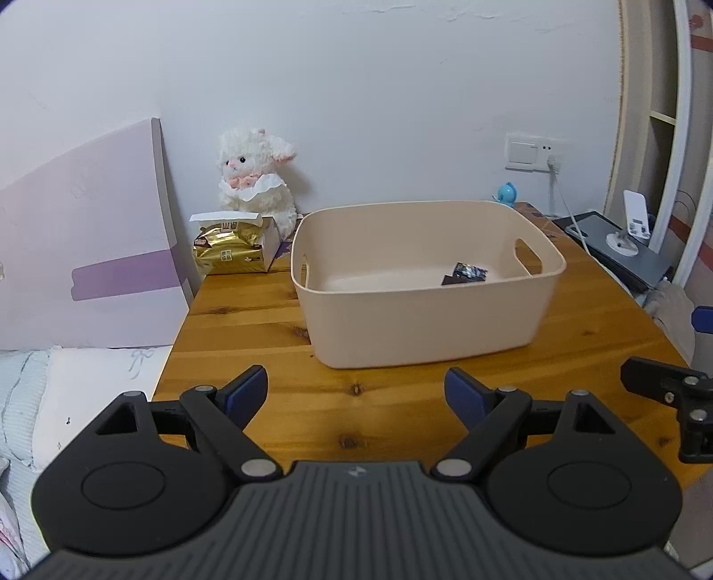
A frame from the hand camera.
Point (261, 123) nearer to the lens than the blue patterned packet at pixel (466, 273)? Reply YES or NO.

NO.

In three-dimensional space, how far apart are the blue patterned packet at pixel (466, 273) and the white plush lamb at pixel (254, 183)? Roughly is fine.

16 inches.

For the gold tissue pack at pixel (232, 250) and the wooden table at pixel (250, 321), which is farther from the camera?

The gold tissue pack.

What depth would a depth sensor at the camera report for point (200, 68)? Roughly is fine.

20 inches.

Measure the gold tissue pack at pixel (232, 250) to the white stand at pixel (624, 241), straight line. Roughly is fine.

35 inches.

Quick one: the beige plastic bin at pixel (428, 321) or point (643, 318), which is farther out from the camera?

Point (643, 318).

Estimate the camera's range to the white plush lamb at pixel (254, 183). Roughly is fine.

23 inches.

